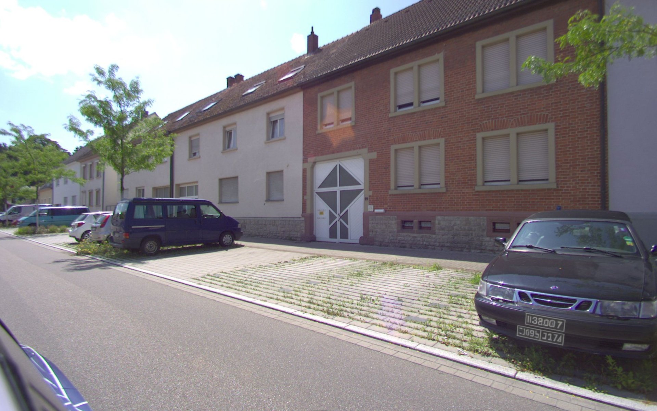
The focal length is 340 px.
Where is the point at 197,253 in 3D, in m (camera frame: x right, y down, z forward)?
(-4.28, 1.64, 11.63)

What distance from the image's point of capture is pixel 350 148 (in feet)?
47.0

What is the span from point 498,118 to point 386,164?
4.10 m

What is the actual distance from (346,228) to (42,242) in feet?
51.9

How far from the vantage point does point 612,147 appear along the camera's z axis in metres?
8.79

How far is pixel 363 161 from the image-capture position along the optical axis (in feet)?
46.4

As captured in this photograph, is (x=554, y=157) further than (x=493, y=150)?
No

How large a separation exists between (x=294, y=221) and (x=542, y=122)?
1056cm

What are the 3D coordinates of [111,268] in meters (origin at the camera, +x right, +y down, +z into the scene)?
(-5.76, 1.68, 9.26)

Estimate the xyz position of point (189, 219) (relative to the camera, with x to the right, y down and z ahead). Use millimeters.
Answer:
(-4956, 526, 12615)

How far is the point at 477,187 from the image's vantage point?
1090 centimetres

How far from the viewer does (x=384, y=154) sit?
1323 centimetres

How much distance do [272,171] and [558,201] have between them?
1242cm

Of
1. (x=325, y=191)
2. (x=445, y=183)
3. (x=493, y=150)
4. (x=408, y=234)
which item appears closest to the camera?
(x=493, y=150)

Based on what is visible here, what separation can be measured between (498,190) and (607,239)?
5925 millimetres

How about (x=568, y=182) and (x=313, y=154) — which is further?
(x=313, y=154)

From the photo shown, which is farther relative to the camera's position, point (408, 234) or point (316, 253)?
point (408, 234)

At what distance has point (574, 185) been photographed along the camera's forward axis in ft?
30.5

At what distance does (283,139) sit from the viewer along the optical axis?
56.1 ft

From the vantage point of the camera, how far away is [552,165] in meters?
9.66

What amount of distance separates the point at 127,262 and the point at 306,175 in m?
8.24

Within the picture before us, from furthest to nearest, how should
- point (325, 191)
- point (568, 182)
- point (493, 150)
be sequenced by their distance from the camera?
1. point (325, 191)
2. point (493, 150)
3. point (568, 182)

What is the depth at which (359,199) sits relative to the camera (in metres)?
14.2
